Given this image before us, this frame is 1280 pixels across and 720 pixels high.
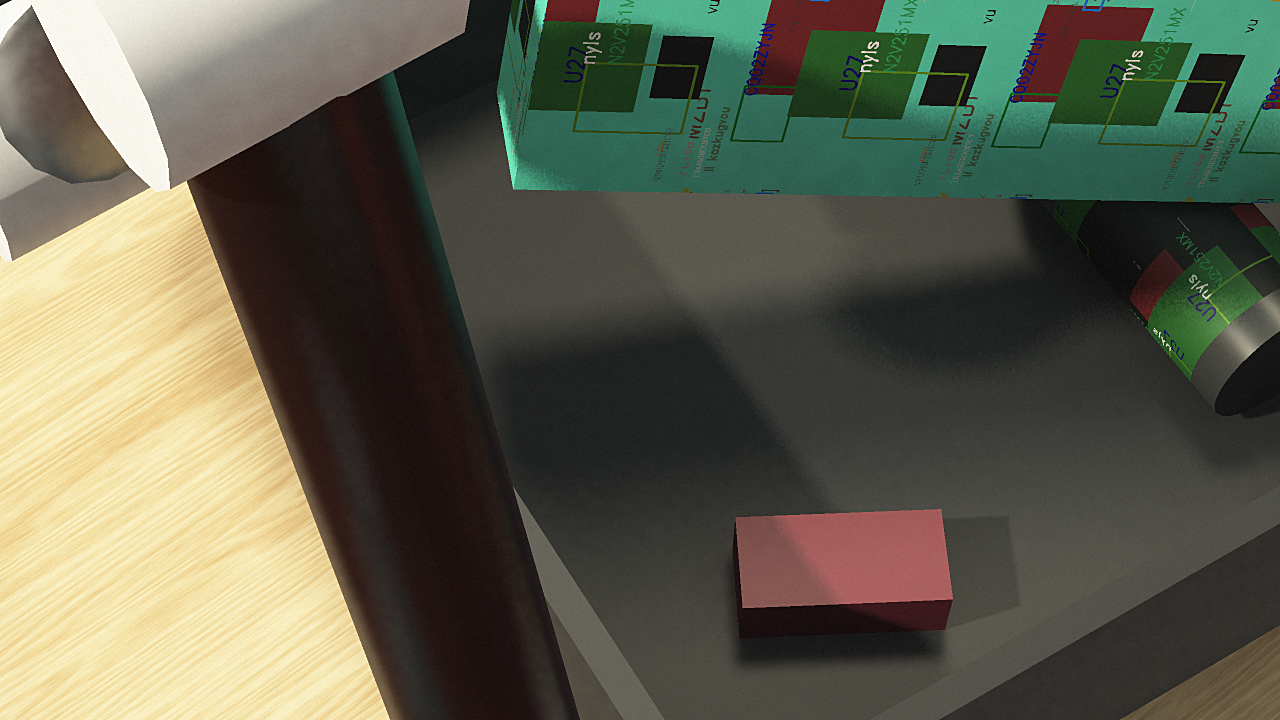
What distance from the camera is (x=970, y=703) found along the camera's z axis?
812 millimetres

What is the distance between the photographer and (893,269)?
1040 mm

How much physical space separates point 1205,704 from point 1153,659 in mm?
59

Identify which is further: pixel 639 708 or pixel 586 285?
pixel 586 285

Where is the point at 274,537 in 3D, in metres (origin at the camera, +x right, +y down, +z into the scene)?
(-0.145, 0.071, 0.974)

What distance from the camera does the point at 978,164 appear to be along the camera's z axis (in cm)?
93.6

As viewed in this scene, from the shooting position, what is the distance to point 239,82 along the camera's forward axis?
484mm

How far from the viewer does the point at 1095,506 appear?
0.982 meters

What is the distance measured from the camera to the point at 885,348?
102.0 centimetres

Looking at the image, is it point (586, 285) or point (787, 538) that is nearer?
point (787, 538)

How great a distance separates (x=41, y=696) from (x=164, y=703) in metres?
0.047

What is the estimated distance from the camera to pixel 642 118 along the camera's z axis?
892 mm

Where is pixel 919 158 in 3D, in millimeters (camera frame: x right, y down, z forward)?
(106, -76, 929)

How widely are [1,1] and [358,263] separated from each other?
21.6 centimetres

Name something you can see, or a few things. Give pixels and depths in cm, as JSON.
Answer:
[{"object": "block", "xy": [841, 573], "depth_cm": 93.5}]

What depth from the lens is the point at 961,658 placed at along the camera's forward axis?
0.946 m

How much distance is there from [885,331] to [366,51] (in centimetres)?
55.1

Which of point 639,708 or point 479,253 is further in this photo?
point 479,253
